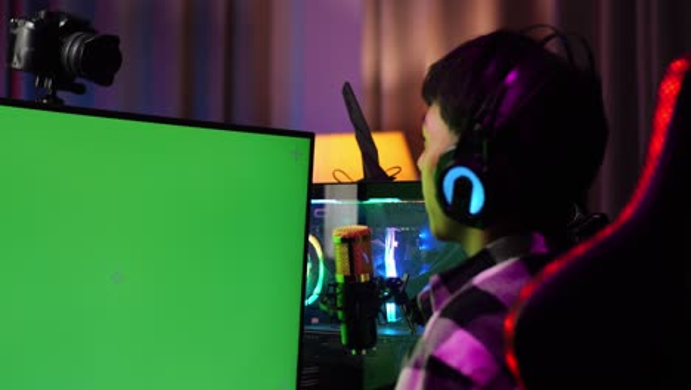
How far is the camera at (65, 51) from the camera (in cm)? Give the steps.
Edge pixels: (7, 56), (122, 56)
Actual size ≈ 15.3 cm
Size in the image = 122 − 7 = 115 px
Focal length ≈ 1650 px
Distance = focal length × actual size / size in the image = 1650 × 15.3 / 115 = 219.5 cm
